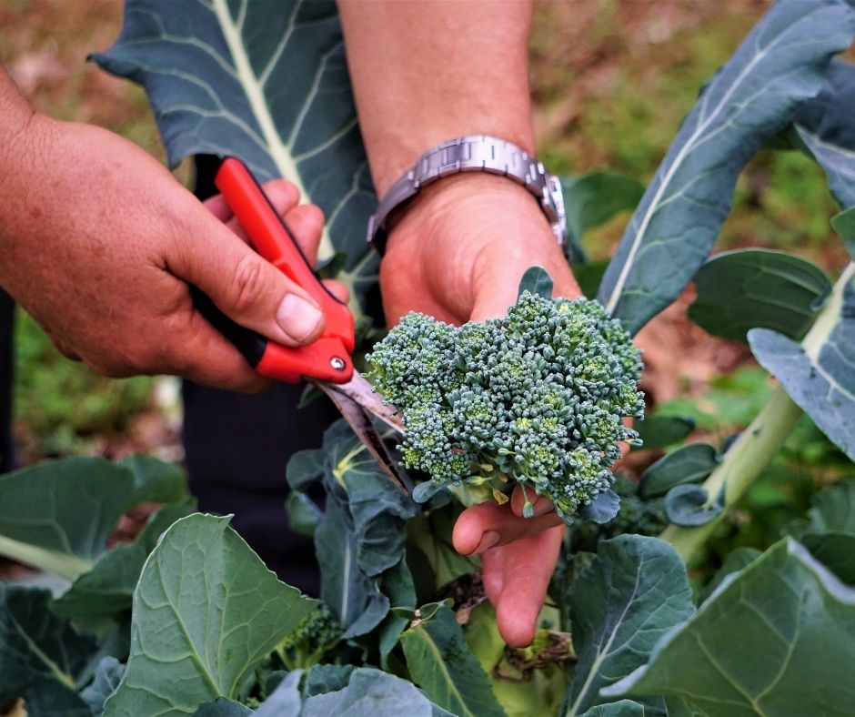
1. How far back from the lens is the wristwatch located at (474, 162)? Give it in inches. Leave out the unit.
28.1
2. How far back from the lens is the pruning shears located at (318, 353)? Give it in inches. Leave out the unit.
26.9
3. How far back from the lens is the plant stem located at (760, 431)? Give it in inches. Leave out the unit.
28.0
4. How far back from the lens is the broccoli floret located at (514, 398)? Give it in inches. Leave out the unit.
22.6
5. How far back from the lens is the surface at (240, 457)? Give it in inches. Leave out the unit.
36.3
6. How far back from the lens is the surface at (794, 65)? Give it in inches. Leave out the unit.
27.7
